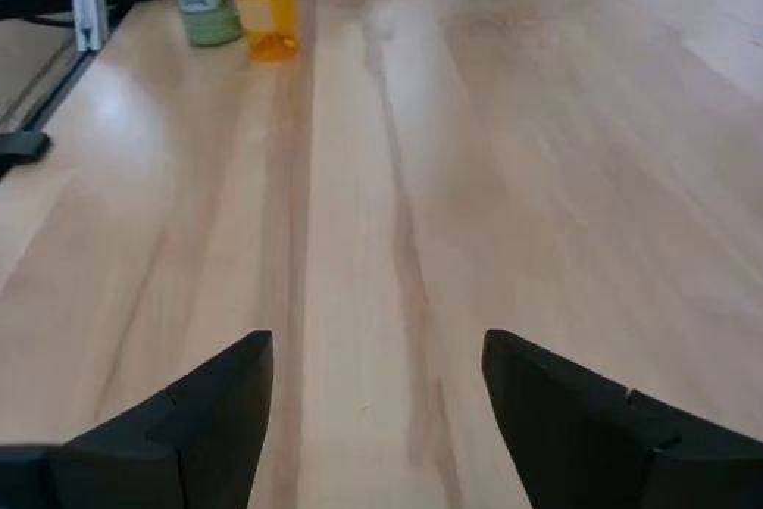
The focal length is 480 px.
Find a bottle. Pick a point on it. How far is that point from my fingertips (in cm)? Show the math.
Where the fingertips would meet: pixel (378, 346), depth ~ 10.9 cm
Bottle: pixel (262, 36), depth ~ 33.2 cm
Ahead = object depth - fingertip depth = 33.2 - 10.9 = 22.3 cm
Right of the fingertips ~ -5.9 cm
Down from the fingertips ~ -17.9 cm
Straight-line distance = sqrt(ahead**2 + right**2 + down**2) = sqrt(22.3**2 + (-5.9)**2 + (-17.9)**2) = 29.2 cm
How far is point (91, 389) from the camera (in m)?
0.17
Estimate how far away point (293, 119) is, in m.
0.28
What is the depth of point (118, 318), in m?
0.19
